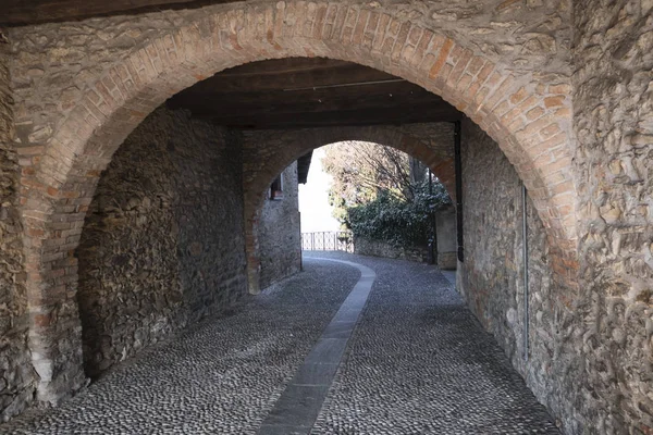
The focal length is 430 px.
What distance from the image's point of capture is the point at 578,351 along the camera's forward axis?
265 centimetres

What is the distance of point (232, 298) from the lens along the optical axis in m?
7.60

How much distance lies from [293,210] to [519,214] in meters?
8.79

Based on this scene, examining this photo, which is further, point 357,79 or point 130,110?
point 357,79

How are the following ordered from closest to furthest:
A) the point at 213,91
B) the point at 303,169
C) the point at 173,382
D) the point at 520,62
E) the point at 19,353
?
the point at 520,62
the point at 19,353
the point at 173,382
the point at 213,91
the point at 303,169

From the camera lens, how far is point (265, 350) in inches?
195

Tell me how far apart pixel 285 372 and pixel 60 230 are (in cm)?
240

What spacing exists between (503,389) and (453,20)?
295 centimetres

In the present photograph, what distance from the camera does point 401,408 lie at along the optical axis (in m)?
3.43

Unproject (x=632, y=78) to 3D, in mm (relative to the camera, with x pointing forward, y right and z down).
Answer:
(1977, 1399, -634)

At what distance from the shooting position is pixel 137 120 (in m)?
3.64

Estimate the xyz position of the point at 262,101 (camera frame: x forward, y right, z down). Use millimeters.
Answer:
(5637, -829, -1510)

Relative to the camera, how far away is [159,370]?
4391 mm

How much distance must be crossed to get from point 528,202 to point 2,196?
13.7 ft

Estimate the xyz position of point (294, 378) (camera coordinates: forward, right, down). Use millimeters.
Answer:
(4086, -303, 1526)

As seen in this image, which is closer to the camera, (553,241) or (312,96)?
(553,241)

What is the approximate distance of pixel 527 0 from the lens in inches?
103

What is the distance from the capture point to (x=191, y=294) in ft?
20.1

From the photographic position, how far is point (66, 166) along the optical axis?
3.41m

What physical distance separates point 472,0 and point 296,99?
3158mm

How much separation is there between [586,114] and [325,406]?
9.12ft

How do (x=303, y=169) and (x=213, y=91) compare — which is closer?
(x=213, y=91)

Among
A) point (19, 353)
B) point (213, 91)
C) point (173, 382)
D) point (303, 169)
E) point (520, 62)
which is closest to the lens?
point (520, 62)
